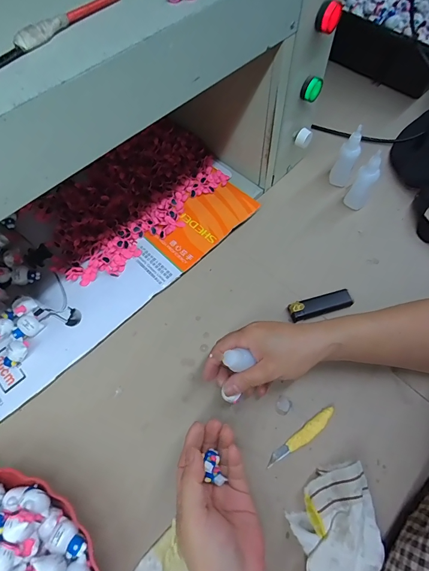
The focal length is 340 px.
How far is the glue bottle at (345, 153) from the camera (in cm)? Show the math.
Edges: (361, 125), (334, 186)
Actual size across the view ≈ 9.9 cm
Apparent size = √((361 − 334)² + (186 − 125)²) = 67 px
Depth = focal length × actual size ÷ apparent size = 340 × 9.9 ÷ 67 = 50.2 cm
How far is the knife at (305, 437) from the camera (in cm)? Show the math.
Edges: (268, 467), (333, 408)
Actual size across the view ≈ 9.3 cm
Apparent size = √((333 − 268)² + (467 − 408)²) = 88 px
Depth = focal length × actual size ÷ apparent size = 340 × 9.3 ÷ 88 = 35.9 cm
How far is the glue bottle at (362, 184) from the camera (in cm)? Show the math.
Edges: (380, 151), (349, 208)
Actual size across the view ≈ 9.3 cm
Apparent size = √((380 − 349)² + (208 − 151)²) = 65 px
Depth = focal length × actual size ÷ apparent size = 340 × 9.3 ÷ 65 = 48.6 cm
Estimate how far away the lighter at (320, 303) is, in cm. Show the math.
Edges: (288, 314), (351, 297)
Actual size across the view ≈ 8.2 cm
Apparent size = √((351 − 288)² + (314 − 297)²) = 65 px
Depth = focal length × actual size ÷ apparent size = 340 × 8.2 ÷ 65 = 42.9 cm
